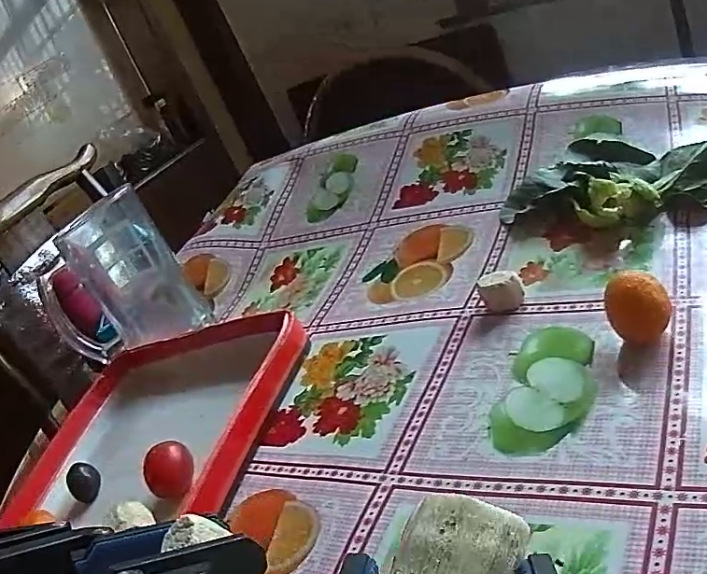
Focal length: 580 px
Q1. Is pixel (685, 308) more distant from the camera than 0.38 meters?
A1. No.

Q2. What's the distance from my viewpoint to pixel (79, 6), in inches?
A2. About 62.1 inches.

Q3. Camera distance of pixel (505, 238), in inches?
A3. About 15.3 inches.

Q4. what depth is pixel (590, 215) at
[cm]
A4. About 33.9 centimeters.

